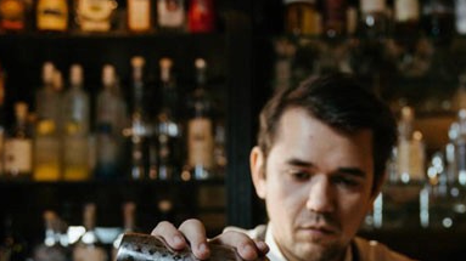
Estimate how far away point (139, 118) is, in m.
2.732
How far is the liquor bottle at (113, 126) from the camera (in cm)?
273.0
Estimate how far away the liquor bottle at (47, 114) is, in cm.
272.3
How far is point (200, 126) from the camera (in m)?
2.697
